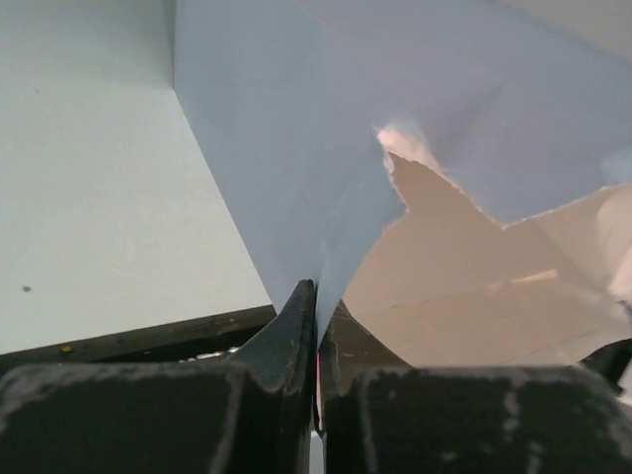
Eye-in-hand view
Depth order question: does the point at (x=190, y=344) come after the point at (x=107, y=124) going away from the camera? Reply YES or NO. YES
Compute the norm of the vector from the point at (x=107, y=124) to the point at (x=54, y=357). 175mm
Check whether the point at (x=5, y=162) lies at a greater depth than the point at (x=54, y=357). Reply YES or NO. NO
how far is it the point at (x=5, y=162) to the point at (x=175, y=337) 175mm
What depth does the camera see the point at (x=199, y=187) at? 330mm
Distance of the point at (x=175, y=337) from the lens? 354mm
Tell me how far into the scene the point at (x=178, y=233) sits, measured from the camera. 332mm
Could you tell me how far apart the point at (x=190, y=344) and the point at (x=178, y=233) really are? 98mm
